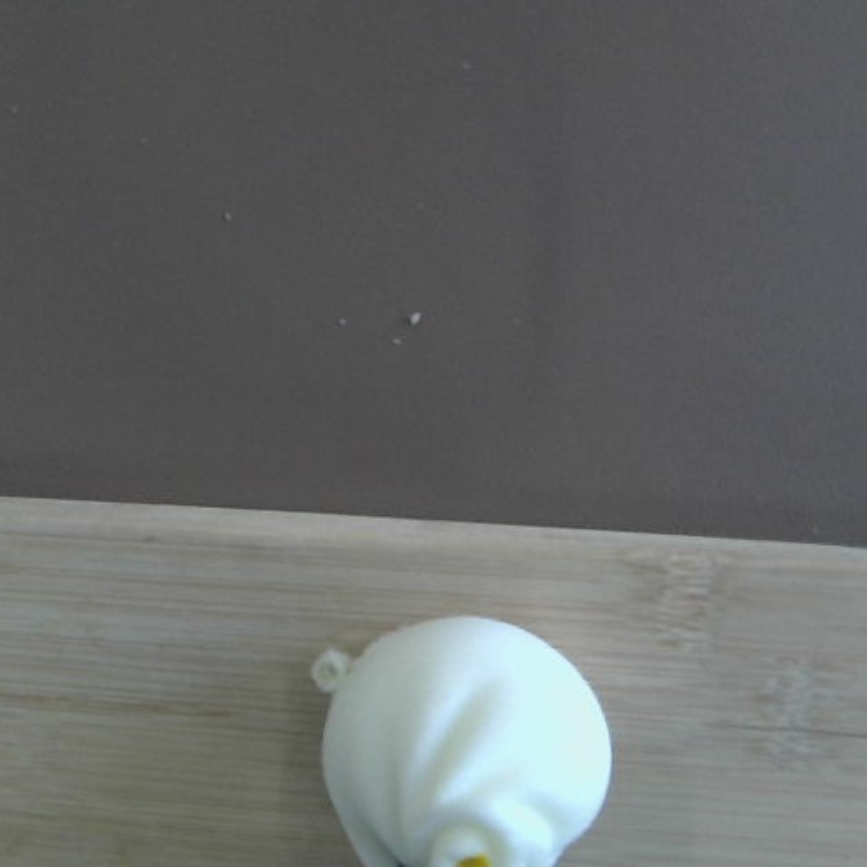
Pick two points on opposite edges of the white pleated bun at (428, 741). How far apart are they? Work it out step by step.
True size ≈ 5.2 cm
Edge pixels: (322, 741), (611, 741)
Size in the image = 611 − 322 = 289 px
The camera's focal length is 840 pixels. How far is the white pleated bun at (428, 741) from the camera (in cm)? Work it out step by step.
Depth = focal length × true size / size in the image = 840 × 5.2 / 289 = 15.1 cm
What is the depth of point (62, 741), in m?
0.17
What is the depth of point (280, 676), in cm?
16.9
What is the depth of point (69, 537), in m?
0.17
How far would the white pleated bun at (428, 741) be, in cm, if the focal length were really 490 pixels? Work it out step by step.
Depth = focal length × true size / size in the image = 490 × 5.2 / 289 = 8.8 cm
